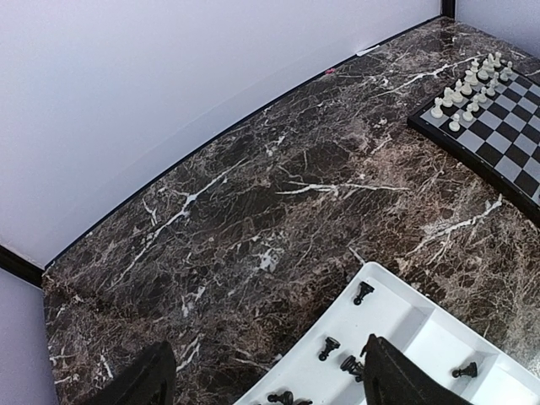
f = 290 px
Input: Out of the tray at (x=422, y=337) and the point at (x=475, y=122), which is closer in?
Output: tray at (x=422, y=337)
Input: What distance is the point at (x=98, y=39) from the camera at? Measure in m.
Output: 0.310
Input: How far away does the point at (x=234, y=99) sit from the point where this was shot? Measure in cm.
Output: 49.0
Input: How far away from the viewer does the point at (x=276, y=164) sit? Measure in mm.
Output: 411
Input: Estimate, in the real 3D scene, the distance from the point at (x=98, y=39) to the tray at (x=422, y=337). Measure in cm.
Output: 52.6
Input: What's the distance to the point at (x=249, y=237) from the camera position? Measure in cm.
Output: 35.7
